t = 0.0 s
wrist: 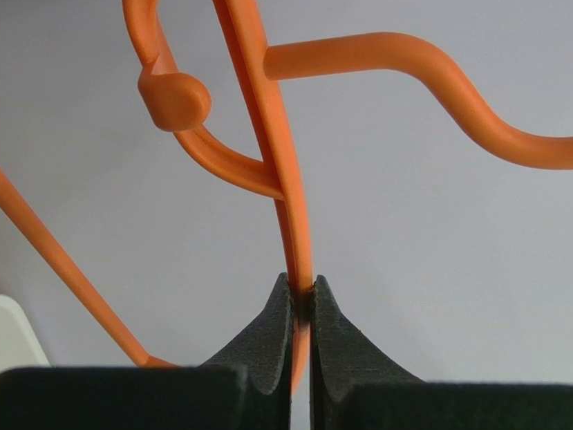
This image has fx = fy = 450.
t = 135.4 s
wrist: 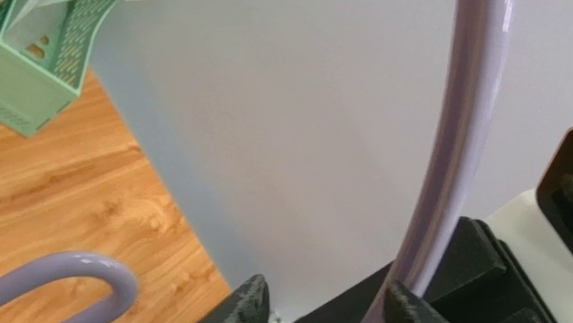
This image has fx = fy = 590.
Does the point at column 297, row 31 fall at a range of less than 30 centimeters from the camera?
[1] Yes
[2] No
2

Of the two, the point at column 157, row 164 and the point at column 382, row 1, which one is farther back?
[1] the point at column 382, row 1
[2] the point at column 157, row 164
2

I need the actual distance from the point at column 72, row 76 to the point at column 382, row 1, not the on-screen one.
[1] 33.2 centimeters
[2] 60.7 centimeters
1

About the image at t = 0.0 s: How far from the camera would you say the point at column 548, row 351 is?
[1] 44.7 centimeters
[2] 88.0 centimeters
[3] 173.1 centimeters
1

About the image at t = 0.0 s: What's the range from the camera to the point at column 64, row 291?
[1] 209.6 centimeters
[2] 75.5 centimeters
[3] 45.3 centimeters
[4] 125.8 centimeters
3

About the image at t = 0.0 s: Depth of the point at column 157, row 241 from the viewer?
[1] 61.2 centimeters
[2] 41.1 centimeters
2

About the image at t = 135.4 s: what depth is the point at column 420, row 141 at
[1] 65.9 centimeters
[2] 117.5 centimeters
1

